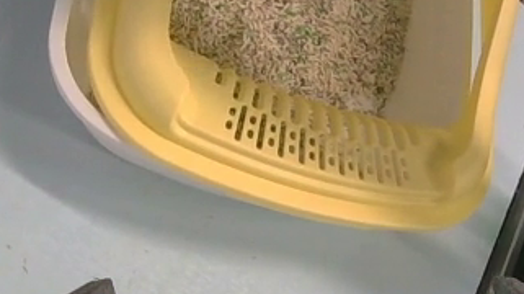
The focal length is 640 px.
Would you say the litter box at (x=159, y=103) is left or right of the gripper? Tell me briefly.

That's left.

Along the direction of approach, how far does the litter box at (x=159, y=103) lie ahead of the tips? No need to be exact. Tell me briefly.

Roughly 0.17 meters.

